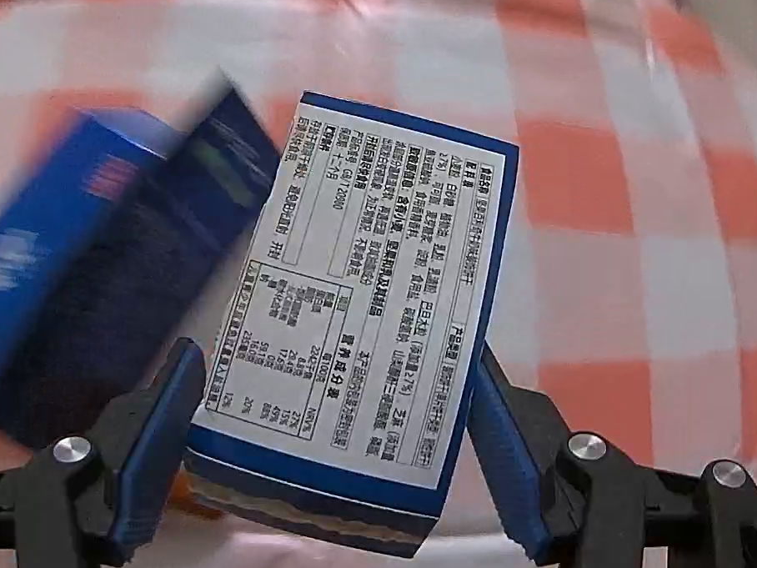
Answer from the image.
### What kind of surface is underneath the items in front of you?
A checked cloth or plastic sheet.

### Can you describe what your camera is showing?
A blue box with a white panel of printed Chinese text is between two black and blue gripper fingers, with blurred blue packaging to the left and a red-and-white checked covering below.

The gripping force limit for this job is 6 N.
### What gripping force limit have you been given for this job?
My gripping force limit for this job is 6 N.

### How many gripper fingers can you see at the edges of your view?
I can see two gripper fingers.

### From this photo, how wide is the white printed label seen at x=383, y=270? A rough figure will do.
Probably around 2 inches.

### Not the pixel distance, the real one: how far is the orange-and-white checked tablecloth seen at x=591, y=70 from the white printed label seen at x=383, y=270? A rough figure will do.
About 8 inches apart.

